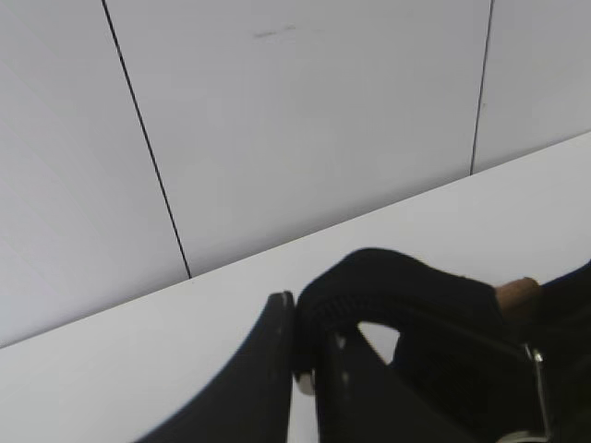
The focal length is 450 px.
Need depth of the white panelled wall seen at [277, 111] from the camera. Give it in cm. 47.4 centimetres
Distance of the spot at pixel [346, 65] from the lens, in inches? 18.8 inches
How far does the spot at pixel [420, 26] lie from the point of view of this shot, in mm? 489 millimetres
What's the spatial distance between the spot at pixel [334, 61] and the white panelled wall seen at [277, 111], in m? 0.078 metres
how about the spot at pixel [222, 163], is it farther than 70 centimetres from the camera No
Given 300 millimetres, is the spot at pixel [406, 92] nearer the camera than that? No
